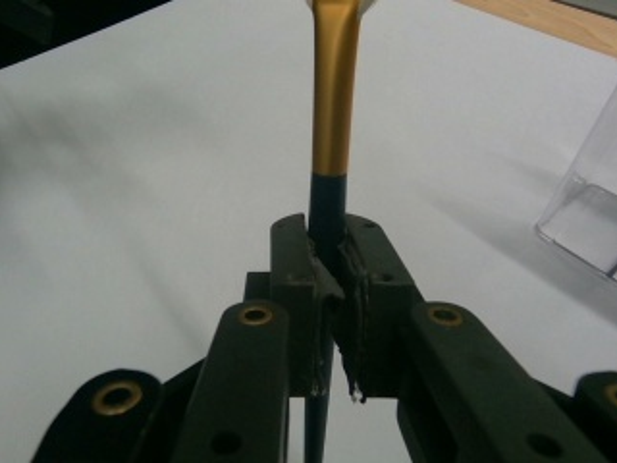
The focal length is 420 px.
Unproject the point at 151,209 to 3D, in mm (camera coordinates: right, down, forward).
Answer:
(-108, -15, 280)

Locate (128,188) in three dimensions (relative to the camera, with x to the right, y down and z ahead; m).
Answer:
(-0.130, -0.031, 0.295)

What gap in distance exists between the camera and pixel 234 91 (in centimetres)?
35.8

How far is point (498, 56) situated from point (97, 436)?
400 mm

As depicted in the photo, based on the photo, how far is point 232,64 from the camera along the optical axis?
38.3 cm

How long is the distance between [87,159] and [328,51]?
0.980ft

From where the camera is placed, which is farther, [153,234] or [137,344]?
[153,234]

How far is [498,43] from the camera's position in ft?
1.221

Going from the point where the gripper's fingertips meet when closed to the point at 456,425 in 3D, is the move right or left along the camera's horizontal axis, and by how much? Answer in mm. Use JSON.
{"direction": "right", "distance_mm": 17}

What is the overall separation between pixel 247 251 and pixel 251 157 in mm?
85

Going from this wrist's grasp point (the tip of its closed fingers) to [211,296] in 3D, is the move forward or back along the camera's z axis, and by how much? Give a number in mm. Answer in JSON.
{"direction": "forward", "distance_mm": 125}

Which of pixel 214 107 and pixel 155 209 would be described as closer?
pixel 155 209

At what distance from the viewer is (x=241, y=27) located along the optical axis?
42.2 cm

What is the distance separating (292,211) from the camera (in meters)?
0.271

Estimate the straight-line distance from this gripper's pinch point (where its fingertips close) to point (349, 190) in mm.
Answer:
172

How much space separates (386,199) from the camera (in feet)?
0.894

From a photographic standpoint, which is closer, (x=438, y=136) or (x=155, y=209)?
(x=155, y=209)

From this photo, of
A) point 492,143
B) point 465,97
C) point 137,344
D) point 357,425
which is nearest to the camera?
point 357,425

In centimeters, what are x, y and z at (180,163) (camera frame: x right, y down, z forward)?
(-9.6, -5.1, 30.7)

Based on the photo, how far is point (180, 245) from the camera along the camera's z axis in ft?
0.854

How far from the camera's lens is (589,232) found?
22.5 cm

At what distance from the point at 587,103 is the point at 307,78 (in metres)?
0.212

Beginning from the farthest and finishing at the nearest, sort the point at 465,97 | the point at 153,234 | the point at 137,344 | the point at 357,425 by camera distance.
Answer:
the point at 465,97
the point at 153,234
the point at 137,344
the point at 357,425

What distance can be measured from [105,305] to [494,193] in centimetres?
24.6

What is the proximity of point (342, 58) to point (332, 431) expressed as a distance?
16.7cm

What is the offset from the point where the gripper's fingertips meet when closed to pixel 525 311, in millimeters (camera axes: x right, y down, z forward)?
(109, 35, 108)

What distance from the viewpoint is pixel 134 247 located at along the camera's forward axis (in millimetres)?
262
